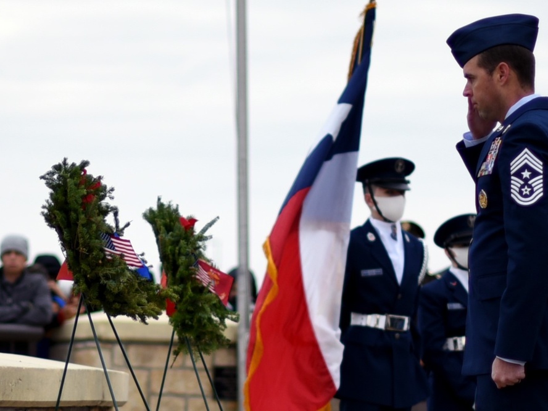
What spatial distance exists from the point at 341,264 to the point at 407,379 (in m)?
0.82

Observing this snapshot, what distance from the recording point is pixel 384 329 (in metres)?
11.9

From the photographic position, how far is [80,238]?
782 cm

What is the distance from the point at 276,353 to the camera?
38.0 feet

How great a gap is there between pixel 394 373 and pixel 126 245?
3.81m

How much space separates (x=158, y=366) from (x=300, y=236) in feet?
13.3

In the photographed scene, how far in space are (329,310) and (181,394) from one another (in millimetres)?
4478

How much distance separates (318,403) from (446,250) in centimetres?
230

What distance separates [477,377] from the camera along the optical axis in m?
6.67

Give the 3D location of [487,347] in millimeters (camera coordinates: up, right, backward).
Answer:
(-473, 710, -6520)

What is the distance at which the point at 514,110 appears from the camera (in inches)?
261

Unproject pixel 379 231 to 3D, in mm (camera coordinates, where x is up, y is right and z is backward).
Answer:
(-162, 668, -12394)

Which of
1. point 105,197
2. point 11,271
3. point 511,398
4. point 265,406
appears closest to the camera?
point 511,398

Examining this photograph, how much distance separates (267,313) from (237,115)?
9.30 meters

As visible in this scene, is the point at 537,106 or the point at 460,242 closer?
the point at 537,106

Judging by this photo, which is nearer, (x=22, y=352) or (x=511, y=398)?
(x=511, y=398)

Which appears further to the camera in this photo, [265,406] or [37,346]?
[37,346]

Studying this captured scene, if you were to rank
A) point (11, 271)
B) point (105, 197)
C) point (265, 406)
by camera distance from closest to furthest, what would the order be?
point (105, 197) < point (265, 406) < point (11, 271)

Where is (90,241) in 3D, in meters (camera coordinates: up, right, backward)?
(-0.14, -0.73, -7.84)

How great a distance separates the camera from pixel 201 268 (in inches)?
362

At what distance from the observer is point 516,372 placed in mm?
6167

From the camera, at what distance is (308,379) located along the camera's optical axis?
1157 centimetres

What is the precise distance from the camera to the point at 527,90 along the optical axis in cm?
671
